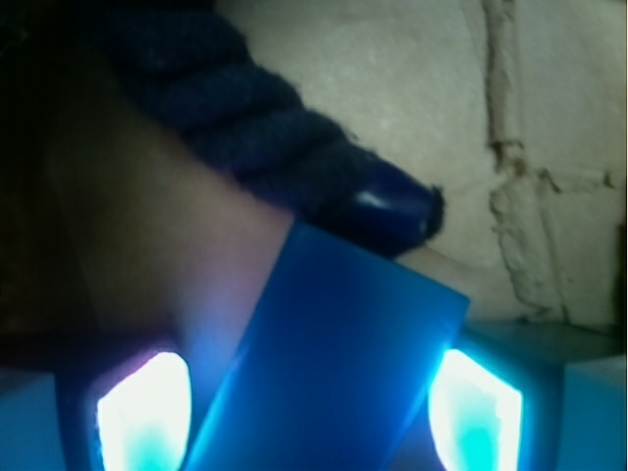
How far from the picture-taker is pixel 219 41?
6.0 centimetres

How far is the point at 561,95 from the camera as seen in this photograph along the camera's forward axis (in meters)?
0.058

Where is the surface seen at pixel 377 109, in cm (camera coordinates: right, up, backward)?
(1.5, 2.5, -6.2)

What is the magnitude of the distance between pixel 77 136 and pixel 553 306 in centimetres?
10.7

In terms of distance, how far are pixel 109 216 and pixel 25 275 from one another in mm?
29

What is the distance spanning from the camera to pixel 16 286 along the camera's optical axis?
7.4cm

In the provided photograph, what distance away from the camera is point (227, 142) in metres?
0.061

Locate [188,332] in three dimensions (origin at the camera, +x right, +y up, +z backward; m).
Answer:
(-0.024, -0.020, -0.070)

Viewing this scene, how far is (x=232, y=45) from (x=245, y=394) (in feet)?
0.213

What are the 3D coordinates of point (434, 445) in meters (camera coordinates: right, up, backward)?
(0.029, -0.044, -0.066)

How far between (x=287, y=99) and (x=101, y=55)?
0.043m

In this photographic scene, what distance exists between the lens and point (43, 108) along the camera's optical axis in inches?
2.72

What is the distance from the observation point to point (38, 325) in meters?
0.074

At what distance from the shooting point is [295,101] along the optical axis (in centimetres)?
6.3

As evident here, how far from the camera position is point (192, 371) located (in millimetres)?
71

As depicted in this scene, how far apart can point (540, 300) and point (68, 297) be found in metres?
0.102

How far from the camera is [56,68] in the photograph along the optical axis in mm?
68

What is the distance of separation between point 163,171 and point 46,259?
37mm
